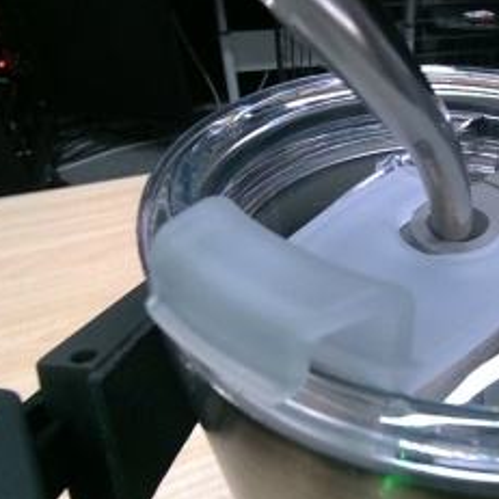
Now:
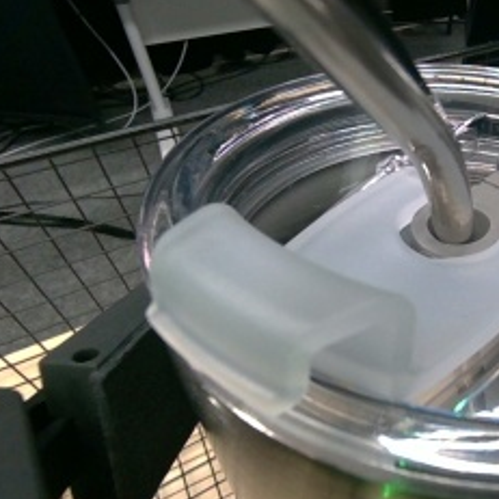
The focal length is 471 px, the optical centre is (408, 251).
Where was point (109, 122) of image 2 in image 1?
hidden
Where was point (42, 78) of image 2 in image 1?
[153, 89]
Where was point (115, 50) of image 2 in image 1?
[209, 73]
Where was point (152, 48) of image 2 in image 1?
[241, 75]
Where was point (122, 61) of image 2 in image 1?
[213, 83]
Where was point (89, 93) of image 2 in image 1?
[189, 104]
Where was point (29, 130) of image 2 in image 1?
[127, 135]
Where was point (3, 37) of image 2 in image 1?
[131, 54]
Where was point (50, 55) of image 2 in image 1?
[165, 69]
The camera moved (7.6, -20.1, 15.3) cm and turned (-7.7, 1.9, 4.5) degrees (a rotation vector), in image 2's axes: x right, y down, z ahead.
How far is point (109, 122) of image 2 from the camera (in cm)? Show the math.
Match in image 1: hidden, so can't triangulate
Estimated depth ≈ 164.1 cm
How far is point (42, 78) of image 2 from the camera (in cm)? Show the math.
Match in image 1: (153, 89)
Lens distortion: too large to triangulate
Estimated depth ≈ 137.1 cm
